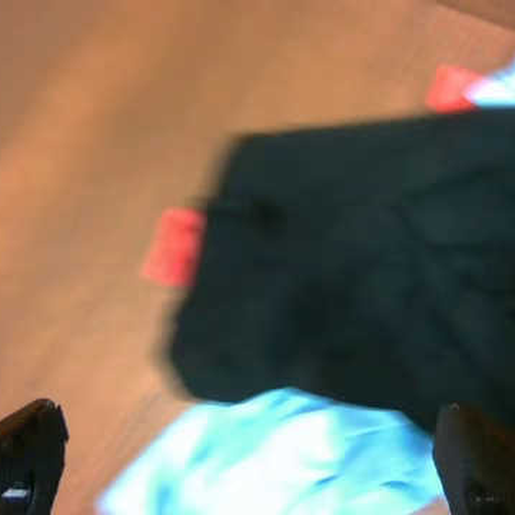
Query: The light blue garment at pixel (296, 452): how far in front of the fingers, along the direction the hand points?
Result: Roughly 0.106 m
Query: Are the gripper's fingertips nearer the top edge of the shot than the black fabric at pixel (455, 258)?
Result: No
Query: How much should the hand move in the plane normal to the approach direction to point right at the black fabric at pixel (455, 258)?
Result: 0.104 m to the right; 0.028 m down
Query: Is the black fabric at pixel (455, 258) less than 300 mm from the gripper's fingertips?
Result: Yes
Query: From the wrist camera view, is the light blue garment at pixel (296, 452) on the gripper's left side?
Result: No
